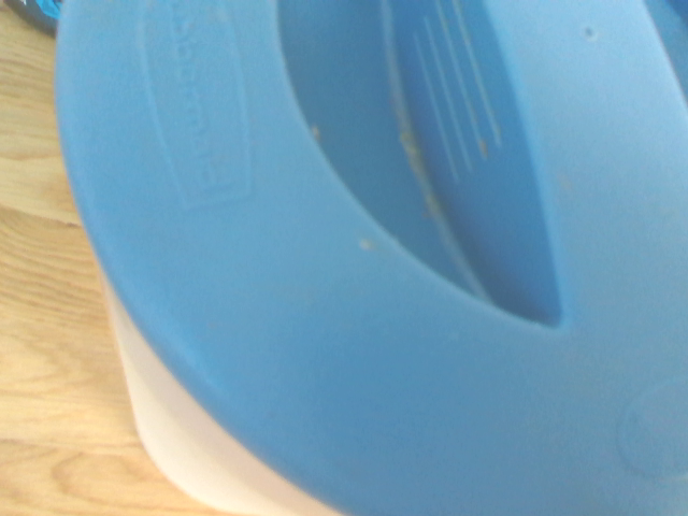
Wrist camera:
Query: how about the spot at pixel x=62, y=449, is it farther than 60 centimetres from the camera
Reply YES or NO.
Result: NO
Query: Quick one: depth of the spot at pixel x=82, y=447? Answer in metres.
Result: The spot at pixel x=82, y=447 sits about 0.287 metres away.
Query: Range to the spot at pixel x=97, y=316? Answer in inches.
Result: Close to 12.1 inches.
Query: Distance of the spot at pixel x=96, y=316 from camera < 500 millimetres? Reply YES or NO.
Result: YES
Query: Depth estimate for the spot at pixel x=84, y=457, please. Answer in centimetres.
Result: Roughly 28.6 centimetres from the viewpoint.
